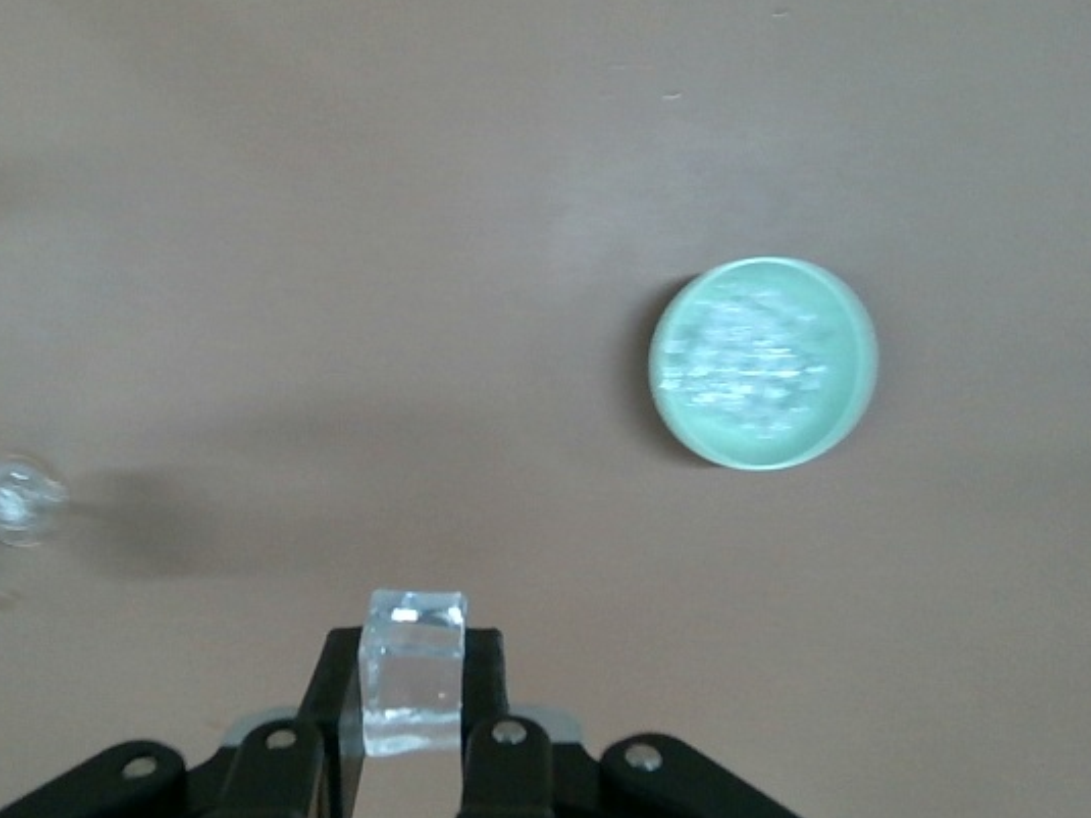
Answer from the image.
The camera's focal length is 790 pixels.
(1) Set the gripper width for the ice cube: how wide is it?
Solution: approx. 1.9 cm
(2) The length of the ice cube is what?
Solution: approx. 2.9 cm
